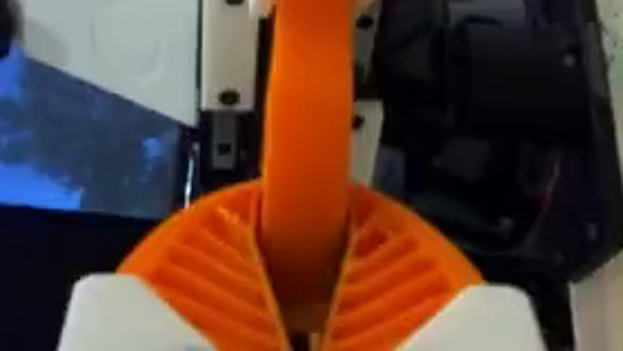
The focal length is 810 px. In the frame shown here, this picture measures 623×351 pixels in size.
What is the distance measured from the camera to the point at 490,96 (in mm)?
410

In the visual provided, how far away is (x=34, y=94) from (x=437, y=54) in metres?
2.299

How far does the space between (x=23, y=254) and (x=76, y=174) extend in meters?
0.997

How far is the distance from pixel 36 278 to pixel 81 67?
122.4 cm

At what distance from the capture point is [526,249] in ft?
1.510

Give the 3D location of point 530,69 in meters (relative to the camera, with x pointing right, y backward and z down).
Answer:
(0.110, -0.413, -0.054)

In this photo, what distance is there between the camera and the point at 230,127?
0.993 feet

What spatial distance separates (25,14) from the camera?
1.062 ft

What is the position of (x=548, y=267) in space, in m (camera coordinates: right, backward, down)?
(0.126, -0.439, 0.049)

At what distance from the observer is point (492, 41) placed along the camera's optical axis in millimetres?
413

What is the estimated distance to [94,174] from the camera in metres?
2.450

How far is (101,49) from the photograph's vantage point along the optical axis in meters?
0.319

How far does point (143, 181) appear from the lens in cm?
246.3

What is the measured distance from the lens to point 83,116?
249.6cm

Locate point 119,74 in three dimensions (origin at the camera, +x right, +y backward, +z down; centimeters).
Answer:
(-7.7, -32.2, -4.1)
